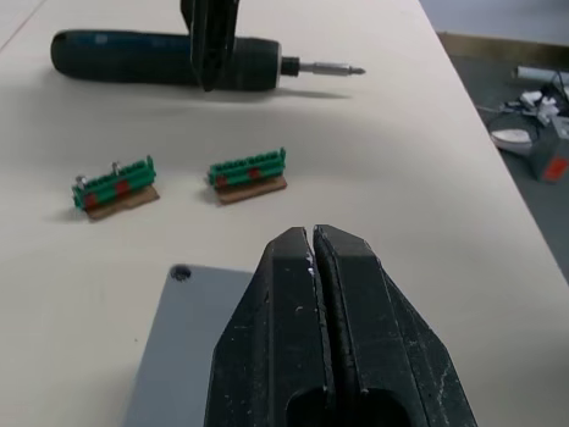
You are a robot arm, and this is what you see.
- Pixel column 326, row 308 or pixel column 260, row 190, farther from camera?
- pixel column 260, row 190
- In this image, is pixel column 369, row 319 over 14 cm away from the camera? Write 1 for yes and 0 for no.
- 0
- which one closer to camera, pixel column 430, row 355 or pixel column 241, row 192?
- pixel column 430, row 355
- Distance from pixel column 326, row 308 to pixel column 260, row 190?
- 19.4 cm
